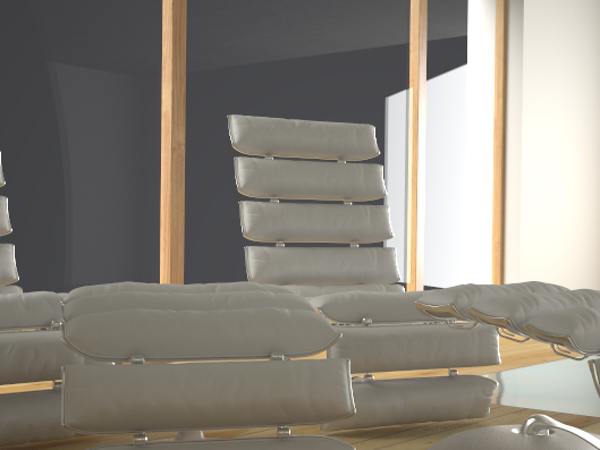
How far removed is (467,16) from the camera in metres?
6.30

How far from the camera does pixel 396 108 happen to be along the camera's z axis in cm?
572

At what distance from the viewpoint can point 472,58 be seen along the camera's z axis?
6.34 metres

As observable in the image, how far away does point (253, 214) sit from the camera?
3.34 metres

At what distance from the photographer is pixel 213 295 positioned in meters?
2.27

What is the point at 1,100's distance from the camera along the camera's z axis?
384cm

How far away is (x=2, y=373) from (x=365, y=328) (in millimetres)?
950

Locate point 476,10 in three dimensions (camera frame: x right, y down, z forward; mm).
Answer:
(1128, -1366, 6380)

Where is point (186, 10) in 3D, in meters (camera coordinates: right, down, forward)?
(-0.50, -0.95, 4.53)

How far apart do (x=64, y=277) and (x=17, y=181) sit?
420 millimetres

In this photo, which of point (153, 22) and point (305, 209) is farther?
point (153, 22)

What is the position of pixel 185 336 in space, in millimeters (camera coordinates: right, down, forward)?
(-230, 225, 2051)

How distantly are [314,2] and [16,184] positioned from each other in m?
1.99

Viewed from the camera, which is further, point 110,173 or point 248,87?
point 248,87

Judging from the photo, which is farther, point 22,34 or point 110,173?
point 110,173

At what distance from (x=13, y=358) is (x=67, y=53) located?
186 cm

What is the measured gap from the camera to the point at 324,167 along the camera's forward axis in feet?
11.5

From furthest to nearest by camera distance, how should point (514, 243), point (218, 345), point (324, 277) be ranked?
point (514, 243) > point (324, 277) > point (218, 345)

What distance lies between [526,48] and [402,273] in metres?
1.89

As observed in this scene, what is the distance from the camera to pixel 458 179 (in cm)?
622

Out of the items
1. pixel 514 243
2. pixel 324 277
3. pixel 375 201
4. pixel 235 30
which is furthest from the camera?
pixel 514 243

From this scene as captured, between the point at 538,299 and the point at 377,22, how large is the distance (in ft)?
11.5

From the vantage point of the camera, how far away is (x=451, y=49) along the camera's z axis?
6.16m
